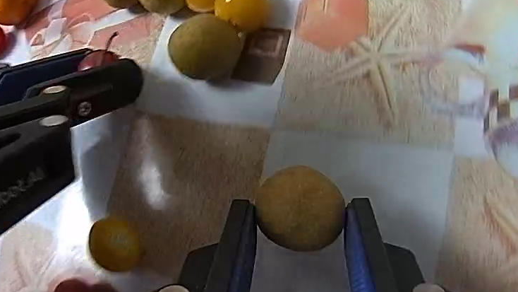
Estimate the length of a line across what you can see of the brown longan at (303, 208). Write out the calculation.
Real size ~ 2.4 cm
Edges: (255, 208), (344, 208)
Apparent size = 344 - 255 = 89 px
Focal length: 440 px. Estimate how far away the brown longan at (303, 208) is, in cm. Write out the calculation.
Distance = focal length * real size / apparent size = 440 * 2.4 / 89 = 11.9 cm
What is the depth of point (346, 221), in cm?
11.4
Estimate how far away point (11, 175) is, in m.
0.084
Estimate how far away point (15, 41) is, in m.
0.228
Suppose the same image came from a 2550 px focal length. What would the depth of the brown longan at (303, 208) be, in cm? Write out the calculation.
Distance = focal length * real size / apparent size = 2550 * 2.4 / 89 = 68.8 cm
